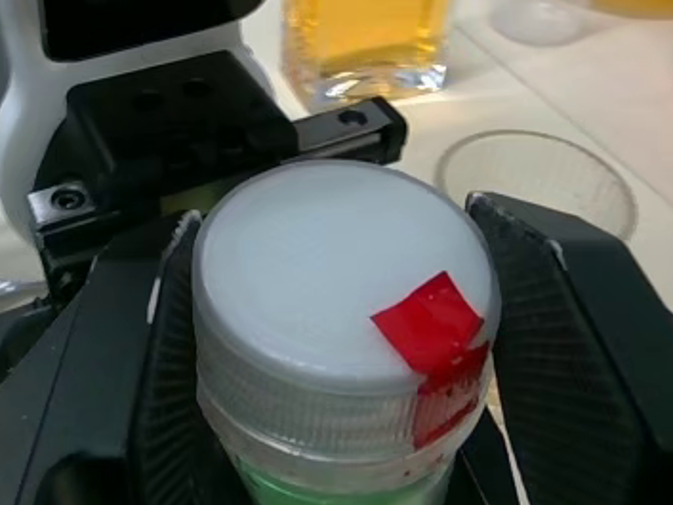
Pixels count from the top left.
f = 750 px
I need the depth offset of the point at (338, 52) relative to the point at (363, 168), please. That's about 314 mm.
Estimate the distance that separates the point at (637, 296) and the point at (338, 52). 366 mm
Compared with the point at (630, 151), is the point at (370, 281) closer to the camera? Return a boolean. true
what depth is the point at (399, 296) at I'd estimate 84 mm.
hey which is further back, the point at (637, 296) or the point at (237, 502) The point at (237, 502), it's more distant.
